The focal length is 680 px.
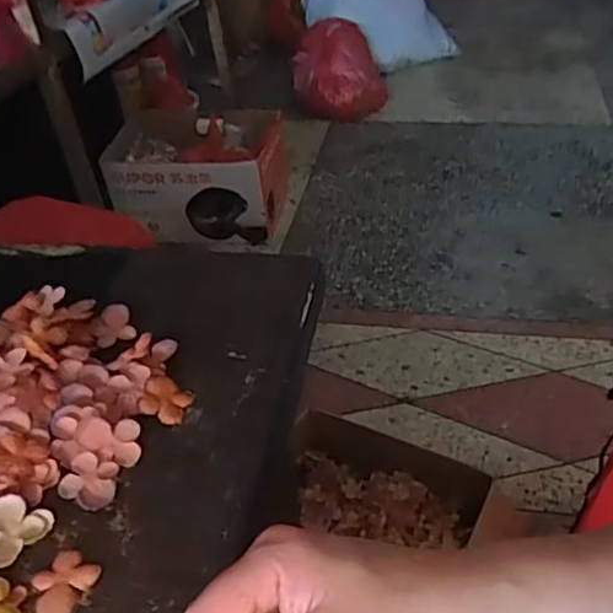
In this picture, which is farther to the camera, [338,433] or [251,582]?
[338,433]

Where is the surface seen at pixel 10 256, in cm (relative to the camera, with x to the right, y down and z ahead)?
(-25.3, -4.3, 60.4)

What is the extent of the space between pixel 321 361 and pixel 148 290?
41.87 inches

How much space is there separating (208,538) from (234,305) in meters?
0.193

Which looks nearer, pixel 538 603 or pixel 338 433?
pixel 538 603

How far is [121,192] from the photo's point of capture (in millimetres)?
1924

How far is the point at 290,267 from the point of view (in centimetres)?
56.0

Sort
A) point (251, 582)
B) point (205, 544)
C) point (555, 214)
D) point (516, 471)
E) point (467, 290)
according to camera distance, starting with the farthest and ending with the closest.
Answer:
1. point (555, 214)
2. point (467, 290)
3. point (516, 471)
4. point (205, 544)
5. point (251, 582)

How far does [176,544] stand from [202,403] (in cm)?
10.0

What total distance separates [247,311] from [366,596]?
287mm

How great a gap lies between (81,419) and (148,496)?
0.221 ft

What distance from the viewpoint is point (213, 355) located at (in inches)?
18.74

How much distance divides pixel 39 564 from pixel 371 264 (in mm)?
1560

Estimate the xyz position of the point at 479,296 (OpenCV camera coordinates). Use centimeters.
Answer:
(44.5, -2.4, 173.0)

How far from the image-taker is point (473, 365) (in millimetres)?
1529

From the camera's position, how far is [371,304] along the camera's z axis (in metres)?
1.752

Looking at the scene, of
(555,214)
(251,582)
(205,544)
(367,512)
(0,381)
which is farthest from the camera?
(555,214)

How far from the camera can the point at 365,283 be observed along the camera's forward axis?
1.811 m

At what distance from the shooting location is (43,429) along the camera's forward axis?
1.383ft

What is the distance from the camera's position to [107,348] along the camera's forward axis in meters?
0.494

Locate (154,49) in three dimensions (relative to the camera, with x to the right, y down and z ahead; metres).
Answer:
(-0.508, -0.861, 2.355)

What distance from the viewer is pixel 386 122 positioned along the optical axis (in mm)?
2456

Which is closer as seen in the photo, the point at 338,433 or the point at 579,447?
the point at 338,433
